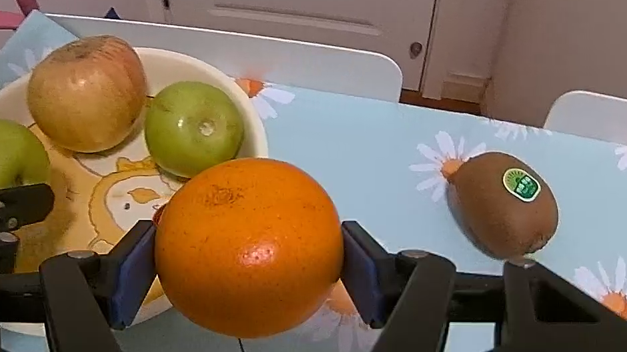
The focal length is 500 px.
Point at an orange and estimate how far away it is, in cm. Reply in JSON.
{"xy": [249, 251], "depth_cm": 11.4}
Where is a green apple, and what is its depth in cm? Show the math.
Location: (194, 128)
Endpoints: (147, 145), (236, 105)
Span in pixels = √((236 − 147)² + (145 − 105)²) = 98 px
Actual span ≈ 5.2 cm
Depth = focal length × actual span ÷ span in pixels = 500 × 5.2 ÷ 98 = 26.5 cm
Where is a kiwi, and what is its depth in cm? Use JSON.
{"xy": [509, 209], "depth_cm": 21.8}
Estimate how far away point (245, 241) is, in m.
0.115
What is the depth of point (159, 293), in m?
0.203
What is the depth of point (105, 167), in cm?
29.6
